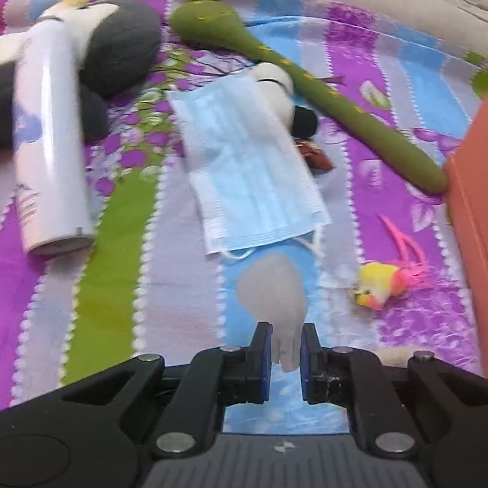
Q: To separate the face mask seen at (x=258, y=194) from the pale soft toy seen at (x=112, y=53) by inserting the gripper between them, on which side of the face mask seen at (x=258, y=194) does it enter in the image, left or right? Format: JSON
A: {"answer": "left"}
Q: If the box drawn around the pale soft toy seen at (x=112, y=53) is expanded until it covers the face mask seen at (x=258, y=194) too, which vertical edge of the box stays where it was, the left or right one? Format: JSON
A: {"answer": "left"}
